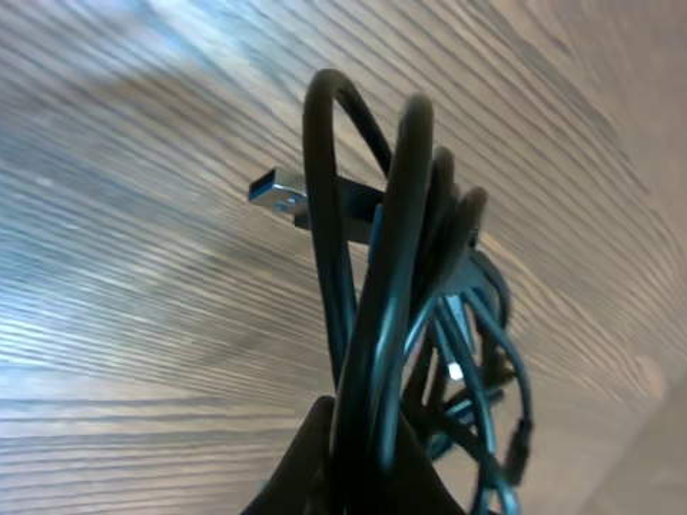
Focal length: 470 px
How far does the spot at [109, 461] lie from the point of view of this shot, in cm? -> 24.7 cm
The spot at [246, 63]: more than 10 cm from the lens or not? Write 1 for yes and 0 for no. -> 1
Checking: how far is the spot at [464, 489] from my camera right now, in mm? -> 493 mm
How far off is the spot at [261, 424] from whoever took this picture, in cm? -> 29.2 cm
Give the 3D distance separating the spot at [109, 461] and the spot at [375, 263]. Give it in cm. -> 23.9 cm
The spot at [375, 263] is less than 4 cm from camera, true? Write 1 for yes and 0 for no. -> 0
